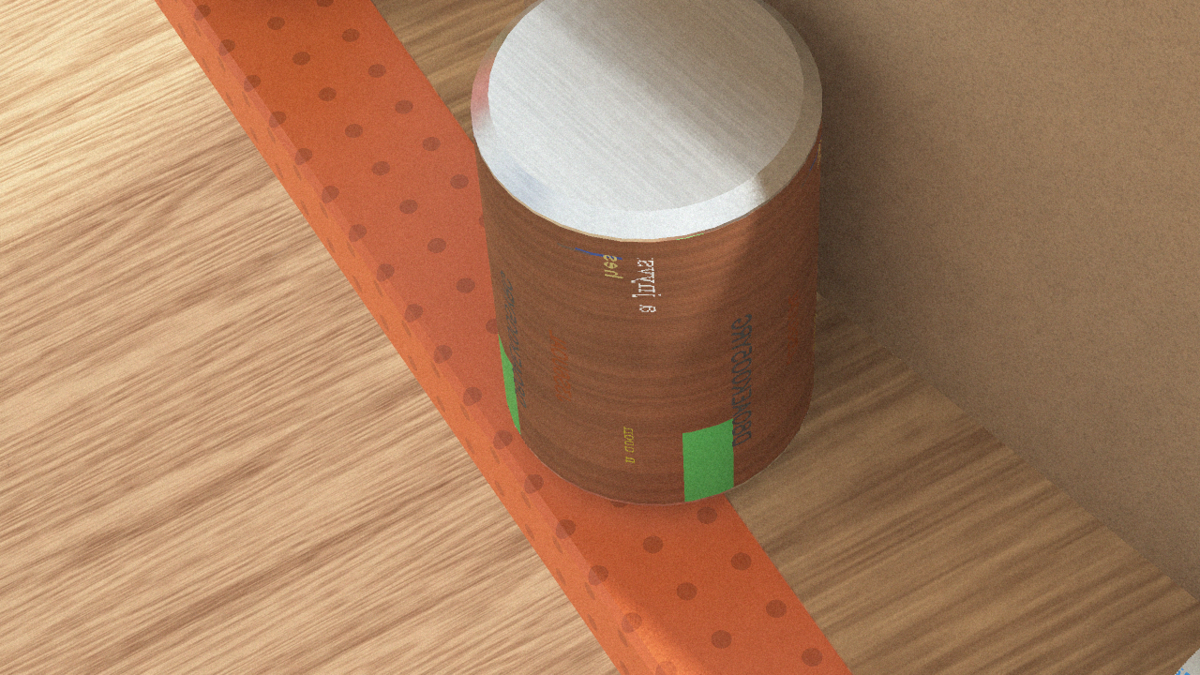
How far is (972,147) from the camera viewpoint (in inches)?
23.29

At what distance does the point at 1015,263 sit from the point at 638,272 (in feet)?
0.288

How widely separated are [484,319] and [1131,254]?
18.2 centimetres

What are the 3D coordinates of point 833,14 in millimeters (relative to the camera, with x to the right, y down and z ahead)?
(50, -70, 603)

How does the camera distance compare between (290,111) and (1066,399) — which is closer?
(1066,399)

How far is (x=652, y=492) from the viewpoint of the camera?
645 millimetres

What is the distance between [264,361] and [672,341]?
1.164 metres

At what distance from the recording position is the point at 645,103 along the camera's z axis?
58.2 cm

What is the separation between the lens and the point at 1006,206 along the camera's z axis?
0.595m

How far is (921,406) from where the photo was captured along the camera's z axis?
26.27 inches

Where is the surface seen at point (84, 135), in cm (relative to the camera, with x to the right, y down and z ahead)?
(-34.1, -13.4, 185.1)

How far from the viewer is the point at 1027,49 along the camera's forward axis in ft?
1.817

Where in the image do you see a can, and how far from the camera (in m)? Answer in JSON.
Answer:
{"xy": [652, 238], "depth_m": 0.566}

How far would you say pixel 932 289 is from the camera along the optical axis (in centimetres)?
64.2

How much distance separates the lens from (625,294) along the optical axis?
1.911ft

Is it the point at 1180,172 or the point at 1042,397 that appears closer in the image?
the point at 1180,172

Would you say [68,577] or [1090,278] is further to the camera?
[68,577]

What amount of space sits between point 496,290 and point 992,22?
131mm
